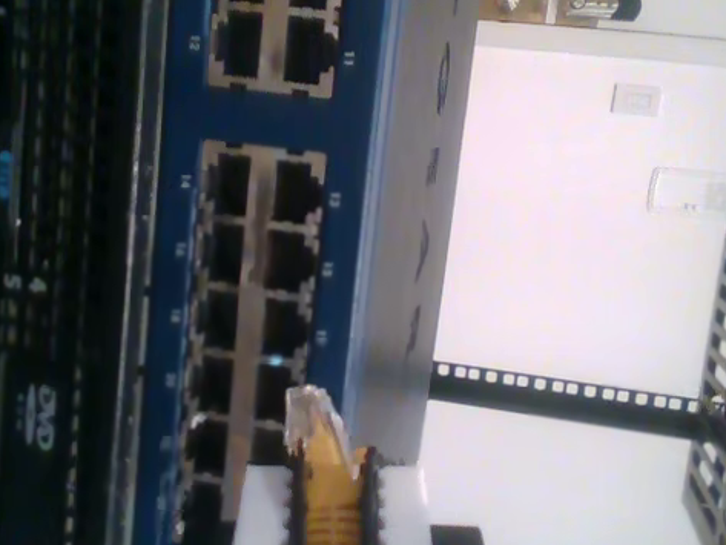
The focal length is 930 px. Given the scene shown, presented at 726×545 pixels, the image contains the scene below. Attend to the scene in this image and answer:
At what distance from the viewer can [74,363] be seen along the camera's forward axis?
189mm

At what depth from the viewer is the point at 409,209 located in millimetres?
254

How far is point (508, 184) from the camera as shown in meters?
3.172

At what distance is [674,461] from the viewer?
1.290 metres

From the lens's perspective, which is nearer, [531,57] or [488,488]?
[488,488]

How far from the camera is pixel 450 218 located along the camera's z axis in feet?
1.259

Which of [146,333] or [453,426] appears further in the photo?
[453,426]

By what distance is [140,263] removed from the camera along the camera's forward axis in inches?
7.46

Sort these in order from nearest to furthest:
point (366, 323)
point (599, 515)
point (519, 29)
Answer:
1. point (366, 323)
2. point (599, 515)
3. point (519, 29)

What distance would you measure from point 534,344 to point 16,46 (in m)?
3.016

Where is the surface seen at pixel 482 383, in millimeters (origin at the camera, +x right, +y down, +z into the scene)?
(117, 108, 918)

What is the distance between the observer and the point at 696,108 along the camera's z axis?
10.156 feet

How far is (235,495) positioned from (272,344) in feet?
0.112

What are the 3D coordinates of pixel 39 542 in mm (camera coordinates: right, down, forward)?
(-68, 57, 195)

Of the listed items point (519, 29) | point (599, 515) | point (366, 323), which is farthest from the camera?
point (519, 29)

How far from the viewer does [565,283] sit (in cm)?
311.8

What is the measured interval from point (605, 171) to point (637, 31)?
0.454 m

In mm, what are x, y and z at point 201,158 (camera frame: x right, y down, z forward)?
(-33, -23, 189)

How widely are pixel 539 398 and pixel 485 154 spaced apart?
7.677ft

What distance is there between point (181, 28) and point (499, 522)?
1225 mm

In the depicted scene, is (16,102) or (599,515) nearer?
(16,102)

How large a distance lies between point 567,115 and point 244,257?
3.090 metres

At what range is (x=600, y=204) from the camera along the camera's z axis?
10.354 ft
